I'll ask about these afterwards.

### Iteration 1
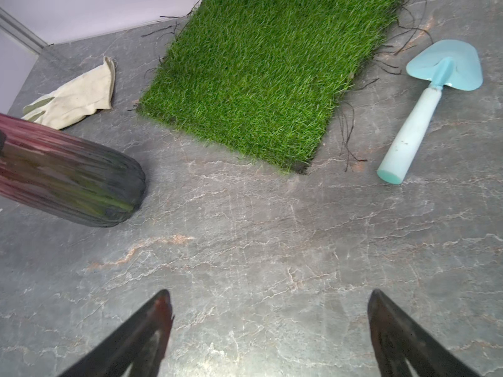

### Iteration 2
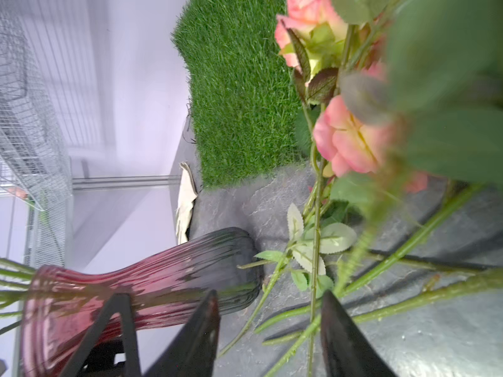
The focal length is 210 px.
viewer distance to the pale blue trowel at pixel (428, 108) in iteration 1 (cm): 20.7
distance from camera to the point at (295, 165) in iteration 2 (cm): 21.7

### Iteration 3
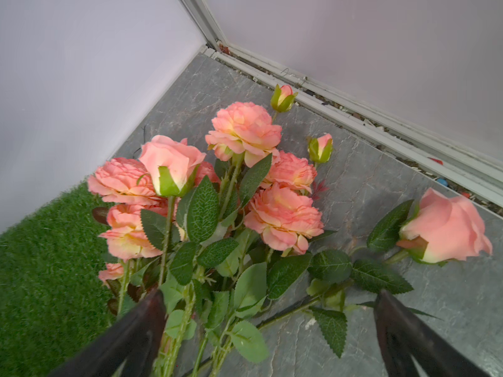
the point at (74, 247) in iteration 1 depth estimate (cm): 34.7
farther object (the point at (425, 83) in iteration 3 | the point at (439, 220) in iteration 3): point at (425, 83) in iteration 3
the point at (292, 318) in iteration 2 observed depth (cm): 23.7
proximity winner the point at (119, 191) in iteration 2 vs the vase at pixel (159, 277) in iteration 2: vase at pixel (159, 277) in iteration 2
